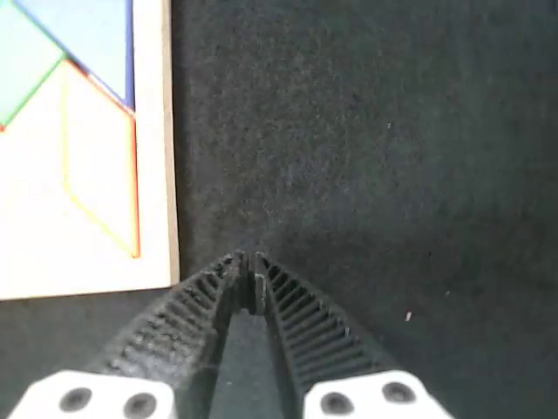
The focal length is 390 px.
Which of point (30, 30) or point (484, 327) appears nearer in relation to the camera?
point (484, 327)

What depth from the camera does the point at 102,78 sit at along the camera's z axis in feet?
0.467

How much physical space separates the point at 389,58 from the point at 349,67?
1.4 cm

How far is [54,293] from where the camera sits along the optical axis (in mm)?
140

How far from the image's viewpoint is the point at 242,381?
0.134 meters

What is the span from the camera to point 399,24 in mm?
133

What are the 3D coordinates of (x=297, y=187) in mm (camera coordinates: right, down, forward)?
(3, -8, 134)

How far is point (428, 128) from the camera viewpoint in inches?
5.11

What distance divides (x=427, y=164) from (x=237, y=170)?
0.064 meters

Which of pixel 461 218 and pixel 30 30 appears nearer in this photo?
pixel 461 218

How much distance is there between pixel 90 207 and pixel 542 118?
0.506 ft

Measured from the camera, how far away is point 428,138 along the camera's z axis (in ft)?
0.425

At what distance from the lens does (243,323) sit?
13.5cm

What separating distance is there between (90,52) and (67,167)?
1.68 inches

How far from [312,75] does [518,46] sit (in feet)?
0.220

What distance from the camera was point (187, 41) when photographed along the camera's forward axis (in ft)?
0.468

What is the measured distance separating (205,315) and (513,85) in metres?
0.118

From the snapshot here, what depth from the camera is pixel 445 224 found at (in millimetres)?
128

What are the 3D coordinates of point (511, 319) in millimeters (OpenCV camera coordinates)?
(70, 34, 124)

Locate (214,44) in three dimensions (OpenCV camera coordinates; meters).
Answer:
(-0.026, -0.059, 0.141)
